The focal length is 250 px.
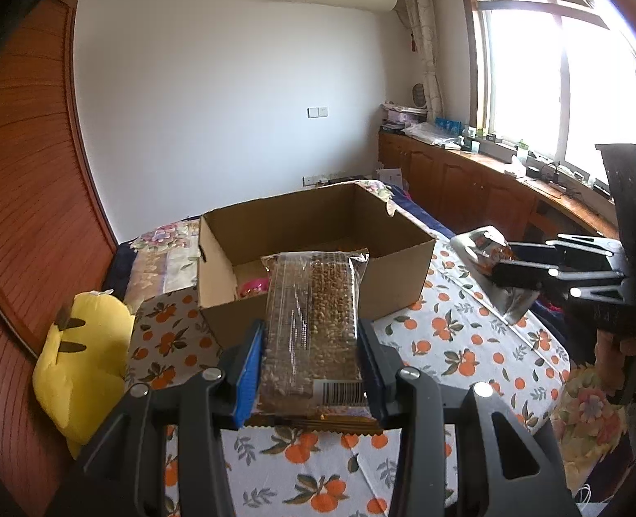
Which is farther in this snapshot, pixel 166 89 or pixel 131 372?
pixel 166 89

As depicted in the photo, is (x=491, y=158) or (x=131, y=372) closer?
(x=131, y=372)

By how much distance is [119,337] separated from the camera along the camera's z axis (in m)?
0.419

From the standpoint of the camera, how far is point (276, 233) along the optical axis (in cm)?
48.1

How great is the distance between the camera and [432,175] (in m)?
1.669

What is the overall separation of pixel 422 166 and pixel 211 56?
5.941ft

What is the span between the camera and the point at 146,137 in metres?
1.427

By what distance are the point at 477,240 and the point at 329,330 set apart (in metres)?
0.145

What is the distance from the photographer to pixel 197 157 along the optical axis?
1.692 metres

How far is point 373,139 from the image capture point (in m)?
2.140

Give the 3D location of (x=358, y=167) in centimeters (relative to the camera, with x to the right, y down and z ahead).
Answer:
(38.1, -85.4, 225.5)

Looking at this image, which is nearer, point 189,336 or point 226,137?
point 189,336

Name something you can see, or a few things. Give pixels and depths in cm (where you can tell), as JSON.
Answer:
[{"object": "orange-print cloth", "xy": [459, 349], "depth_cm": 30.9}, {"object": "pink packet", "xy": [252, 286], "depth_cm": 38.9}, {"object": "clear grain bar packet", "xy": [315, 317]}, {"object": "yellow plush toy", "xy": [85, 358]}, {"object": "cardboard box", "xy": [304, 224], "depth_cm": 49.4}]

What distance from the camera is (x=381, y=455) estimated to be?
0.207m

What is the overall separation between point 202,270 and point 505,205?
1524 millimetres

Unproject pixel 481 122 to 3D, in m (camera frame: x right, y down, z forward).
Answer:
(1.290, -1.069, 1.463)

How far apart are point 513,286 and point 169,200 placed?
7.161 feet

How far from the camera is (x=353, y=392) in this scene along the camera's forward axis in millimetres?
92
